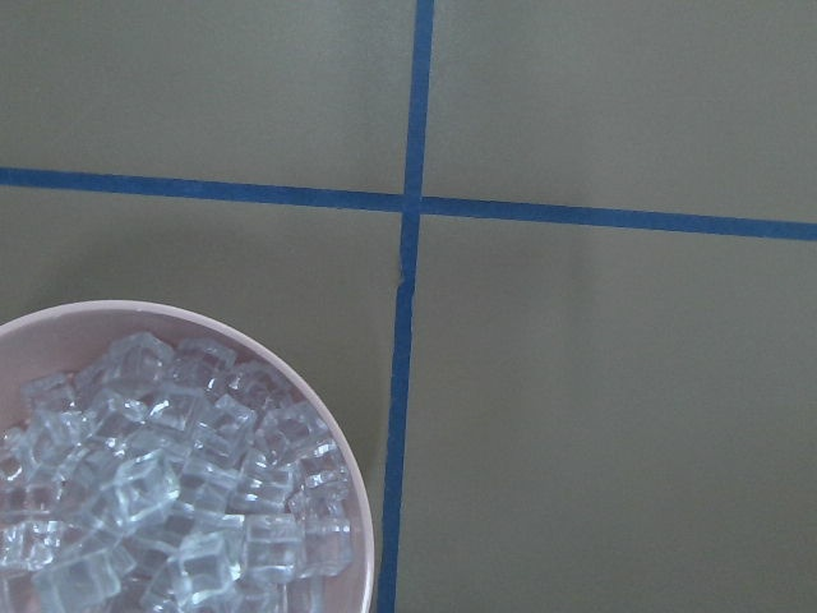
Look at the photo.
The breadth of the ice at (273, 537) is about 0.027 m.
The camera's distance to the ice at (273, 537) comes out to 0.268 m.
